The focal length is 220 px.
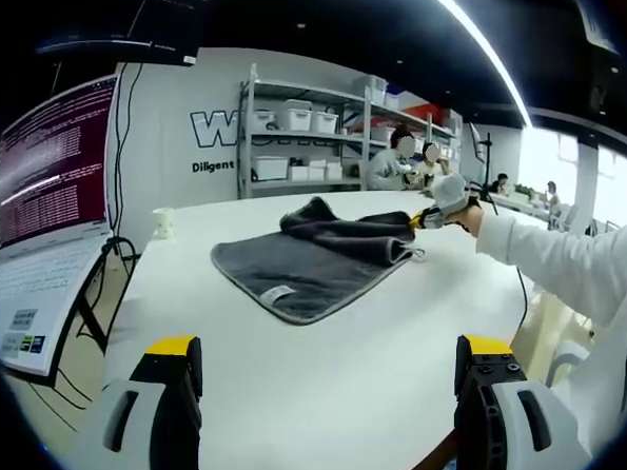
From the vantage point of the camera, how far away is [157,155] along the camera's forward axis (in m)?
2.00

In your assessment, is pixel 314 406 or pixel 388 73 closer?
pixel 314 406

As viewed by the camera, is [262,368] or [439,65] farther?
[439,65]

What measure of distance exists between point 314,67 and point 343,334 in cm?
347.9

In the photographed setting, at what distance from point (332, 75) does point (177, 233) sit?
331.9cm

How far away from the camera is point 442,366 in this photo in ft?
0.64

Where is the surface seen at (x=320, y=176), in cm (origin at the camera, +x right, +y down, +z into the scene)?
(9.1, -75.8, 282.6)

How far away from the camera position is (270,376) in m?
0.20

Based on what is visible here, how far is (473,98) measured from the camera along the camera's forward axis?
311.7 cm

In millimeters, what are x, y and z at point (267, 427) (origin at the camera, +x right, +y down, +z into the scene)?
(-44, 169, 139)

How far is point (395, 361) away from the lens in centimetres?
21.4

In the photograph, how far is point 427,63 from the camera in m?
2.36

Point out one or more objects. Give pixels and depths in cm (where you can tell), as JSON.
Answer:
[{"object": "white bench", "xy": [332, 400], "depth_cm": 17.1}, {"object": "white sleeve", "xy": [559, 266]}, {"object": "small white label", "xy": [278, 293], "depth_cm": 33.5}]

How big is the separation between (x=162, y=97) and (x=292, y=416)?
298.1 centimetres

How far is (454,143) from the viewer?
164.59 inches

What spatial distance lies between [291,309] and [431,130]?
4.10 meters

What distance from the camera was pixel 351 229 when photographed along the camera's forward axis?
55.3 centimetres
